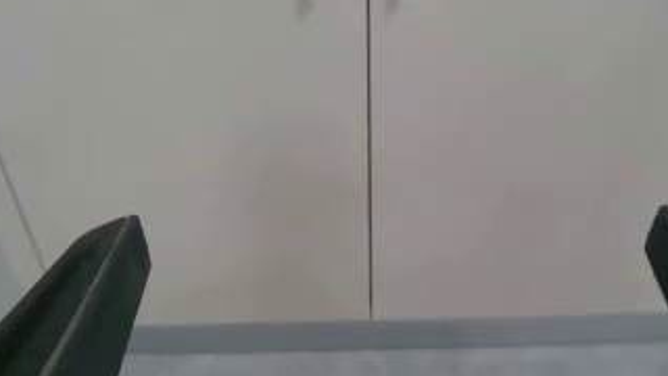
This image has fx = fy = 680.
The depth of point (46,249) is 83.8 centimetres.
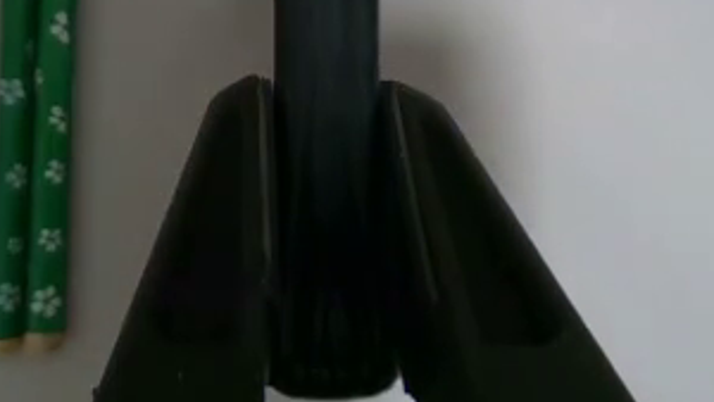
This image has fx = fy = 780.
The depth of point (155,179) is 14.9 centimetres.
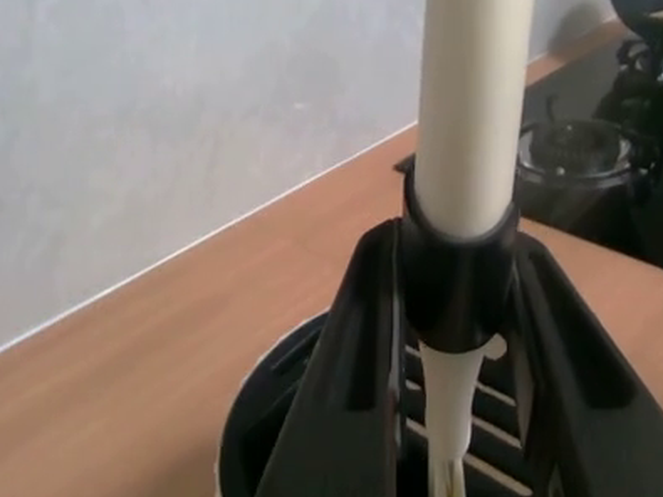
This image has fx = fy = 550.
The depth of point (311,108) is 75.1 centimetres.
